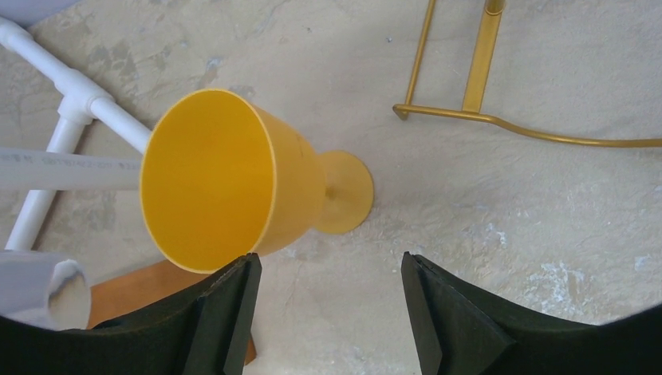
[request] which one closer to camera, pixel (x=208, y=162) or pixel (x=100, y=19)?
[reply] pixel (x=208, y=162)
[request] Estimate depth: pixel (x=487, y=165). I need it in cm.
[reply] approx. 26.9 centimetres
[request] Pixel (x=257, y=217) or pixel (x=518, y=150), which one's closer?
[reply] pixel (x=257, y=217)
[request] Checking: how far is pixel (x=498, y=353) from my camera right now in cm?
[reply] approx. 6.6 centimetres
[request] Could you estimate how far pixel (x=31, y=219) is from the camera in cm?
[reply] approx. 43.3 centimetres
